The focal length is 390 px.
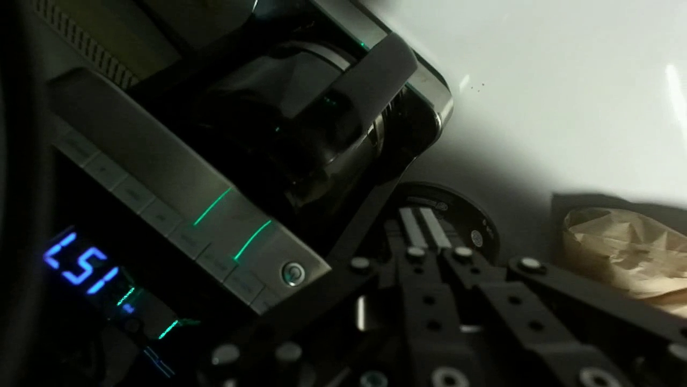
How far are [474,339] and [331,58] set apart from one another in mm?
255

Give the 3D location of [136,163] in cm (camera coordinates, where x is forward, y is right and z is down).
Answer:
(18.4, -9.7, -1.4)

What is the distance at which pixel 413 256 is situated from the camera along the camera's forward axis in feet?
0.419

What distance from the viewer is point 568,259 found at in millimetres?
363

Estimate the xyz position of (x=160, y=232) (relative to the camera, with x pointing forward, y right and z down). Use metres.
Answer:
(0.174, -0.081, 0.017)

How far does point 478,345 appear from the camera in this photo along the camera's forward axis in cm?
9.1

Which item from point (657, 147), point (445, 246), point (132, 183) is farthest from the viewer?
point (657, 147)

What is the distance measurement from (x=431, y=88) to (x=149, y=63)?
48.0cm

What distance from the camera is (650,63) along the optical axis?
10.97 inches

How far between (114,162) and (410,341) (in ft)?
0.525

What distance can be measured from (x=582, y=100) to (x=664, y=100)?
0.052 meters

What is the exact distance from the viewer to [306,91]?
0.282 m

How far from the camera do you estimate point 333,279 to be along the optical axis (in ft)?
0.373

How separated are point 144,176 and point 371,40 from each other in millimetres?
211

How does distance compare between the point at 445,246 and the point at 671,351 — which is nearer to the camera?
the point at 671,351

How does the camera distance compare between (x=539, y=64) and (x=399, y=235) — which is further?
(x=539, y=64)

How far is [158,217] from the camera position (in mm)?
177

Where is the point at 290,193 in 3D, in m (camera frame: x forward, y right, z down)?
(0.238, -0.033, 0.000)

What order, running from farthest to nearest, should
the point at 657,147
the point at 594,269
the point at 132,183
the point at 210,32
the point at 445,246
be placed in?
the point at 210,32 > the point at 594,269 > the point at 657,147 > the point at 132,183 > the point at 445,246

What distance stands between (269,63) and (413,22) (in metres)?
0.133

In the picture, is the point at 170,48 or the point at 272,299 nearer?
the point at 272,299

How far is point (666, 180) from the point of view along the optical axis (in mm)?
320

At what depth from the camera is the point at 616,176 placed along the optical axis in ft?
1.103
